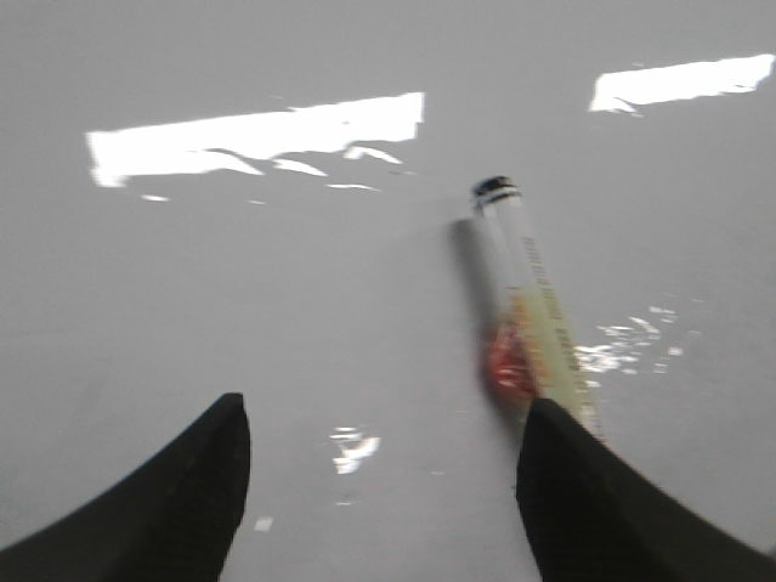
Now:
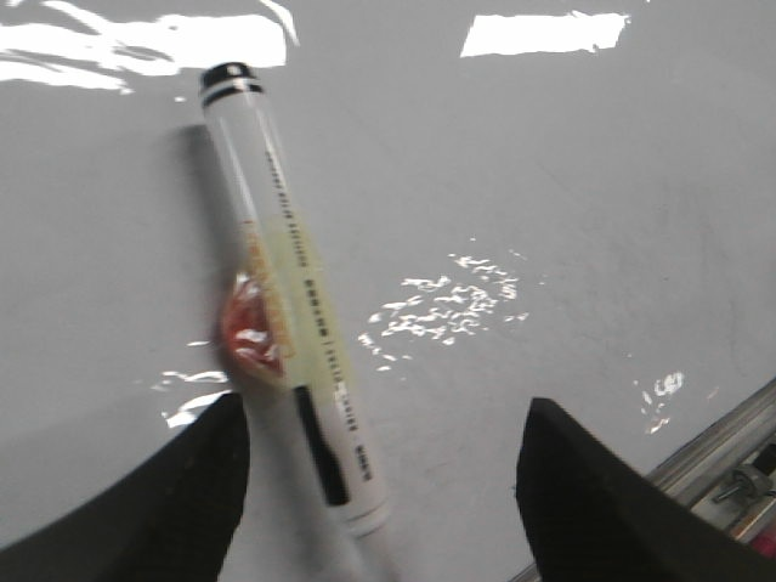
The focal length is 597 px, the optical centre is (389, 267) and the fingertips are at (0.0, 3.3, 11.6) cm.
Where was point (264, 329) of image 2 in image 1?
[525, 366]
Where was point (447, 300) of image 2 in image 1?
[647, 345]
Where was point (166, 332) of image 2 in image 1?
[449, 367]
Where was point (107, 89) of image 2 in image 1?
[402, 200]
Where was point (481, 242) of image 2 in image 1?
[672, 295]
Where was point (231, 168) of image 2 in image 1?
[498, 250]
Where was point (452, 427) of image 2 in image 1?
[662, 453]
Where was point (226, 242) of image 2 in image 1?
[484, 303]
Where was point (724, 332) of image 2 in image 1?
out of view
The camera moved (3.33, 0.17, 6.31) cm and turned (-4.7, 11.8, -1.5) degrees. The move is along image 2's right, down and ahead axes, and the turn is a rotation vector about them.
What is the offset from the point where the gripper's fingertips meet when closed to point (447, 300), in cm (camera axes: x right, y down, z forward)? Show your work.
Match in image 1: (647, 345)
Lens distortion: small
Corrected for the turn = (647, 345) rotated by (4.7, -11.8, 1.5) degrees = (509, 297)
Shift in x = 509 - 447 = 62 px
Pixels from centre = 509 - 389 = 120 px
Depth = (focal length · move right - pixels from centre · move ahead) / shift = (597 · 3.33 - 120 · 6.31) / 62 = (1988.01 - 757.2) / 62 = 1230.81 / 62 = 19.9 cm
Right of the camera = (x - centre x) · depth / focal length = (447 - 389) · 19.9 / 597 = 1.9 cm
Down from the camera = (y - centre y) · depth / focal length = (300 - 267) · 19.9 / 597 = 1.1 cm
From the fingertips = (right, down, depth) - fingertips = (1.9, 1.1, 19.9) - (0.0, 3.3, 11.6) = (1.9, -2.2, 8.3) cm
Between the fingers? no
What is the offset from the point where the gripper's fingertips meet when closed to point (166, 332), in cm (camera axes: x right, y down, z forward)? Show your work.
Match in image 1: (449, 367)
Lens distortion: small
Corrected for the turn = (449, 367) rotated by (4.7, -11.8, 1.5) degrees = (324, 317)
Shift in x = 324 - 166 = 158 px
Pixels from centre = 324 - 389 = -65 px
Depth = (focal length · move right - pixels from centre · move ahead) / shift = (597 · 3.33 - (-65) · 6.31) / 158 = (1988.01 - (-410.15)) / 158 = 2398.16 / 158 = 15.2 cm
Right of the camera = (x - centre x) · depth / focal length = (166 - 389) · 15.2 / 597 = -5.7 cm
Down from the camera = (y - centre y) · depth / focal length = (332 - 267) · 15.2 / 597 = 1.7 cm
From the fingertips = (right, down, depth) - fingertips = (-5.7, 1.7, 15.2) - (0.0, 3.3, 11.6) = (-5.7, -1.6, 3.6) cm
Between the fingers? no
